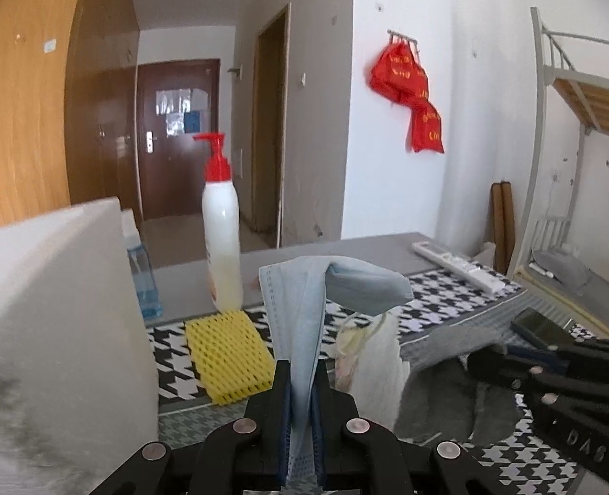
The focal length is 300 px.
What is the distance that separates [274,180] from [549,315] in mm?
2661

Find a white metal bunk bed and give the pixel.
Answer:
(593, 102)

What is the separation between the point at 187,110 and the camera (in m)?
3.191

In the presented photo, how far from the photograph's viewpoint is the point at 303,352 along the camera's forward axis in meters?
0.107

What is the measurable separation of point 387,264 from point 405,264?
0.036 m

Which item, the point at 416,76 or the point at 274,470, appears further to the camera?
the point at 416,76

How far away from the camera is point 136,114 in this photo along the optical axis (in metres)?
2.919

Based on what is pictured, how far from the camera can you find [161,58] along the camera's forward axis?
2.788m

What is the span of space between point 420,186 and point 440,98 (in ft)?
1.873

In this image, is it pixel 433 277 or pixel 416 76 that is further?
pixel 416 76

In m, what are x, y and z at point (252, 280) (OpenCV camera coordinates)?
(-0.073, 0.045, 0.406)

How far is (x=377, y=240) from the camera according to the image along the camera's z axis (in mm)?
590

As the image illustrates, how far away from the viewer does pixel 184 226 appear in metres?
3.159

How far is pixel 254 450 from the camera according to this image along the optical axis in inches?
2.56

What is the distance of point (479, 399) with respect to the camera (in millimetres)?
126

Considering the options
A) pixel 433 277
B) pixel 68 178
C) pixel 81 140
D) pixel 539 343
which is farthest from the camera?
pixel 81 140

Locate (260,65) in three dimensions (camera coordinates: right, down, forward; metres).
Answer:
(-0.390, -1.712, 2.343)

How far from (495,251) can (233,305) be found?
7.550ft
